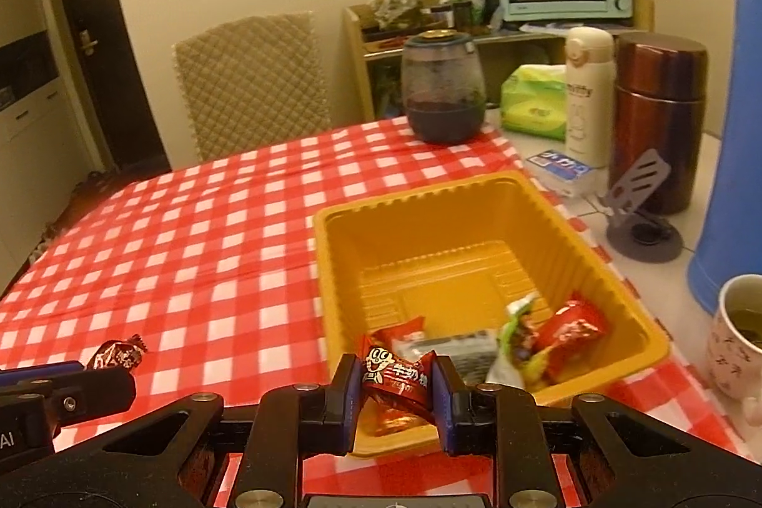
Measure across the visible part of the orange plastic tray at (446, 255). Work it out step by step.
Physical size: about 22.0 cm
Opposite edges: (323, 311), (617, 278)
Size in pixels = sqrt((617 - 323)^2 + (311 - 278)^2) = 296 px
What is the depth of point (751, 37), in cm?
23.8
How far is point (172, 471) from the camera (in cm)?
6.0
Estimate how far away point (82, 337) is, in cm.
44.7
